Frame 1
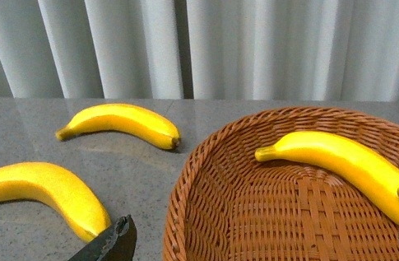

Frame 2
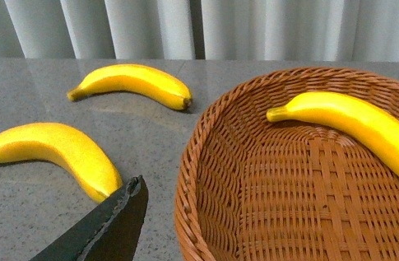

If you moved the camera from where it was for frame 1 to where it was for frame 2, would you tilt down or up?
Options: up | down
down
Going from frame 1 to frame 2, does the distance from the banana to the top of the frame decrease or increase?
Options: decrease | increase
decrease
